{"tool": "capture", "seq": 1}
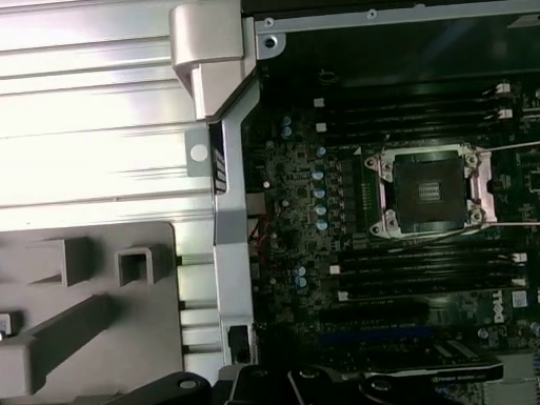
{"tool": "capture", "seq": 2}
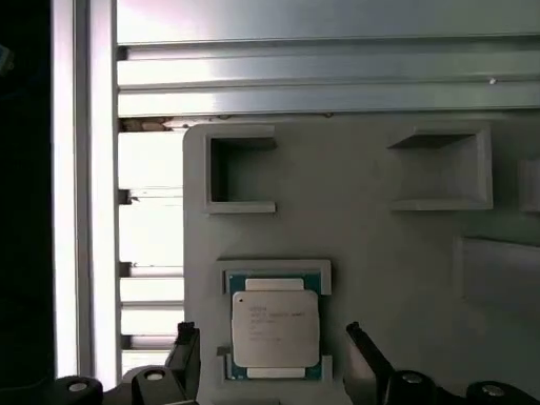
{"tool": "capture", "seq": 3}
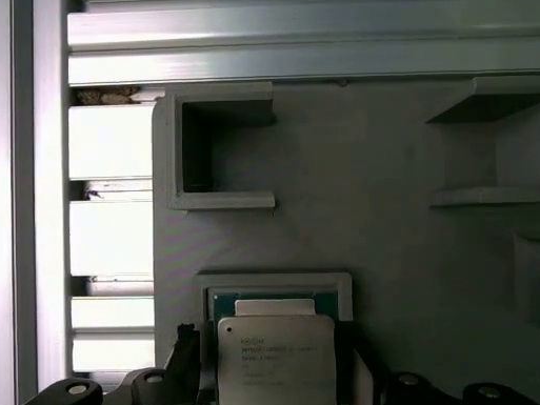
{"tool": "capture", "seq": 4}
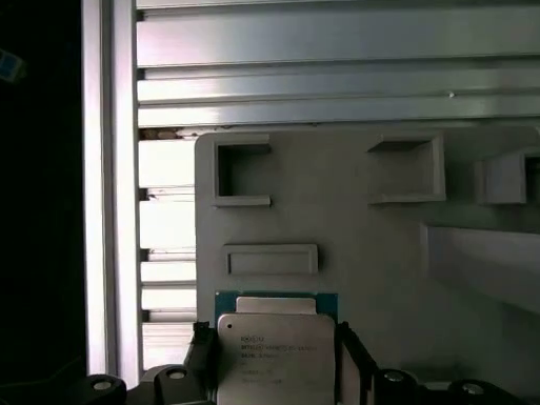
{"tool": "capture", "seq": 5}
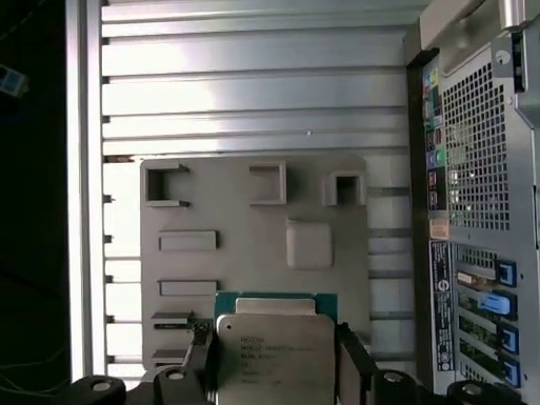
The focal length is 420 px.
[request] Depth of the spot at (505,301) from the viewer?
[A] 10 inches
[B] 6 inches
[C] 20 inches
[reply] [A] 10 inches
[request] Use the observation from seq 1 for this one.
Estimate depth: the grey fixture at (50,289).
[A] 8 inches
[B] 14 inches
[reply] [B] 14 inches
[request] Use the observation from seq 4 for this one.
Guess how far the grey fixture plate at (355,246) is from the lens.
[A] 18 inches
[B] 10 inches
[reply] [B] 10 inches
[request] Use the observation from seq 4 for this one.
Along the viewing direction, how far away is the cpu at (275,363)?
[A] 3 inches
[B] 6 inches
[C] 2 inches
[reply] [B] 6 inches
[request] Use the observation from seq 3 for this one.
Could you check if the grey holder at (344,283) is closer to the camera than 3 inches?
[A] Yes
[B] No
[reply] [B] No
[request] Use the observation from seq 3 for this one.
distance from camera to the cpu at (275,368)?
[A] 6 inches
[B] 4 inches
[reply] [A] 6 inches
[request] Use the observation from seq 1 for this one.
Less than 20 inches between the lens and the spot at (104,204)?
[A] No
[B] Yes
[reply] [B] Yes
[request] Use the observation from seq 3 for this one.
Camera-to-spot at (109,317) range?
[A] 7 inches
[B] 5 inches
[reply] [A] 7 inches
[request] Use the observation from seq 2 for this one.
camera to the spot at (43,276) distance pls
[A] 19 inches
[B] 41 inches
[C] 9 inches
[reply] [B] 41 inches
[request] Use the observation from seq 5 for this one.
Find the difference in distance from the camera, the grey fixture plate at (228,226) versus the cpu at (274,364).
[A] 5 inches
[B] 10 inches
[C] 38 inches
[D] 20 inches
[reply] [B] 10 inches
